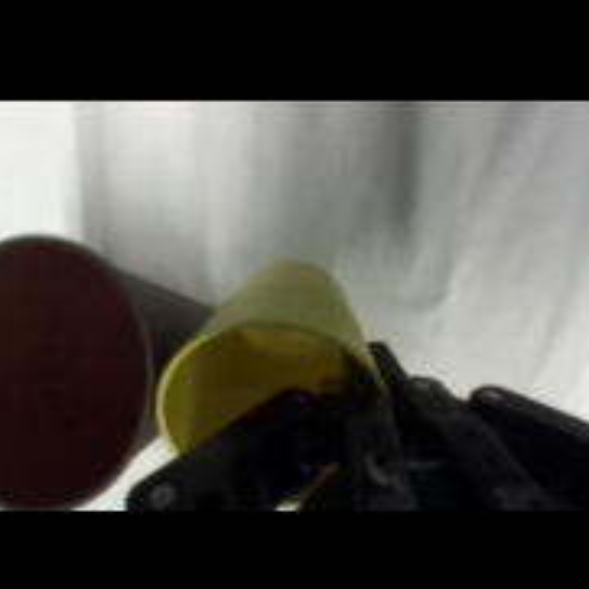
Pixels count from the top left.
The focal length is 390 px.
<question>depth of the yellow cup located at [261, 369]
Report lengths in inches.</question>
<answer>7.6 in</answer>
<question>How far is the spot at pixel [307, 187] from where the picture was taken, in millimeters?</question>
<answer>243 mm</answer>
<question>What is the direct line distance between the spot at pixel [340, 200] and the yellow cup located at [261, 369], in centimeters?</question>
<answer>11.7 cm</answer>
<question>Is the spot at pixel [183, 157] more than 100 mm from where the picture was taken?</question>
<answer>yes</answer>
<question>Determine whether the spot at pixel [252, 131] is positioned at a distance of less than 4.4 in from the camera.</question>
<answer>no</answer>
